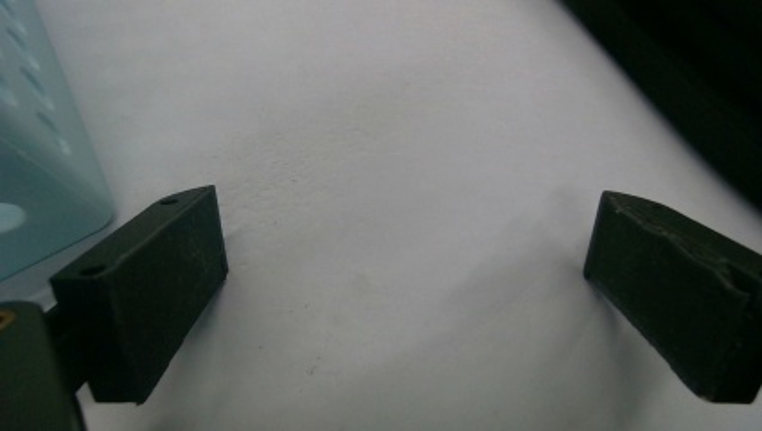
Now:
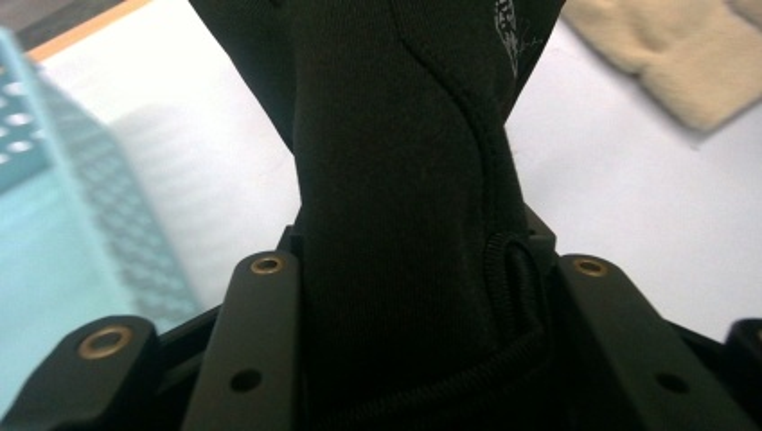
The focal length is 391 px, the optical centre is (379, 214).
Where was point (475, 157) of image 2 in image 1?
out of view
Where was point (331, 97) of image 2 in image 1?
out of view
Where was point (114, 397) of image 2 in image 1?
on the gripper
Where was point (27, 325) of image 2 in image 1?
out of view
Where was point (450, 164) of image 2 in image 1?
out of view
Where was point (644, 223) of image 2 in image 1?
out of view
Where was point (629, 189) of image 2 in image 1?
out of view
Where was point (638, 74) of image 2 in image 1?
out of view
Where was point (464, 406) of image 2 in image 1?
out of view
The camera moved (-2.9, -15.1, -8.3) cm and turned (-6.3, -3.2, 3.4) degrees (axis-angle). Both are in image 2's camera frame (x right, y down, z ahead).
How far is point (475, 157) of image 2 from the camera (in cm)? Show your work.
Match in image 1: out of view, so can't triangulate
Depth ≈ 7.9 cm
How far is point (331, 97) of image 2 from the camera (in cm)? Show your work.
Match in image 1: out of view, so can't triangulate
Depth ≈ 8.0 cm
